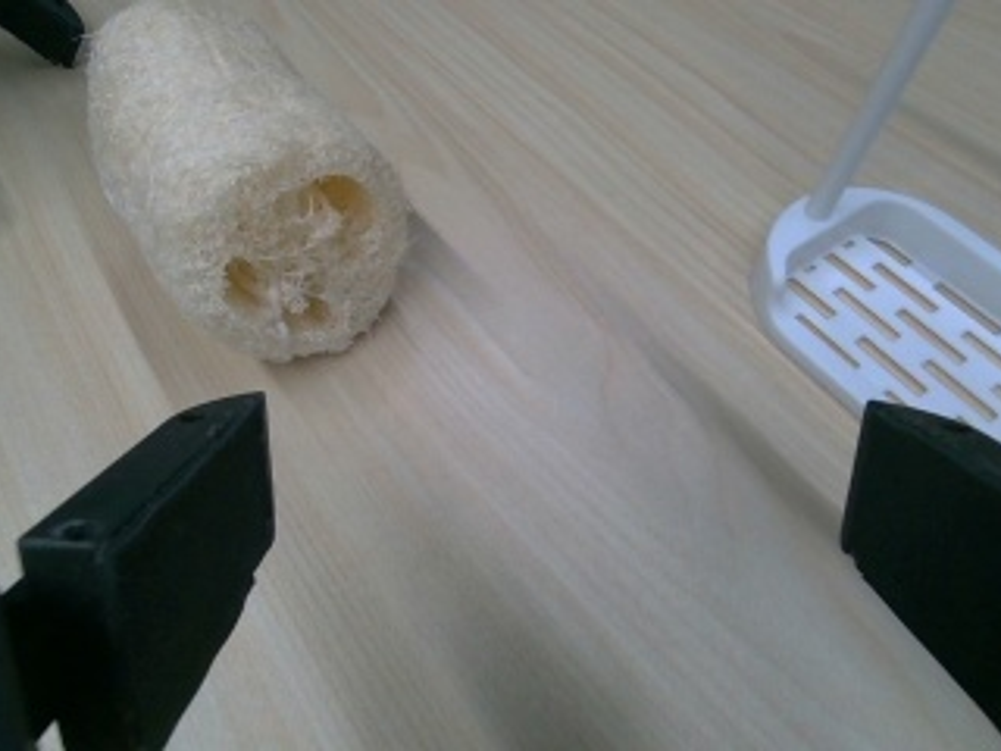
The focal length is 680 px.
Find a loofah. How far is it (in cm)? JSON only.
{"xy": [254, 192], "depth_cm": 14.7}
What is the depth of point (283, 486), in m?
0.170
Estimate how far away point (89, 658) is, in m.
0.060
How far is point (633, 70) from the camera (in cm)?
26.3
